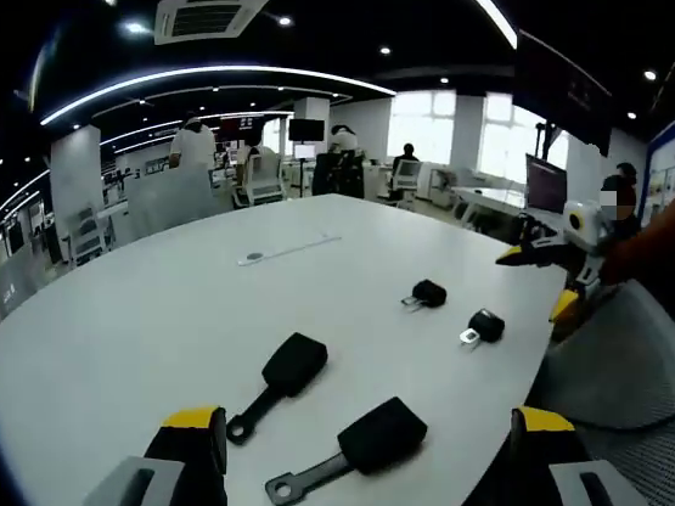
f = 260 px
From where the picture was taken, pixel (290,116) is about 6.5 metres away.
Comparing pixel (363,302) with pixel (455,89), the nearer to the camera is pixel (363,302).
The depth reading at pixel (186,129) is 2.2 metres.
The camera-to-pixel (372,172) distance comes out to 4.2 metres.
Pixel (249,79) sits 4.6 metres from the camera.
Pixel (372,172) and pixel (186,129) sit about 3.0 metres from each other.
